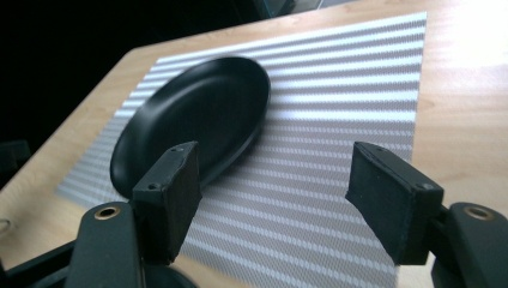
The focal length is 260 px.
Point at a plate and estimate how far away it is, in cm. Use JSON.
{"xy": [205, 109], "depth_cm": 32.6}
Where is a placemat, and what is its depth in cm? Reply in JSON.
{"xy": [279, 232], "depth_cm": 19.8}
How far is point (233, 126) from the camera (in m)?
0.284
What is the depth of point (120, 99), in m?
0.486
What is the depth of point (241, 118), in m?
0.285
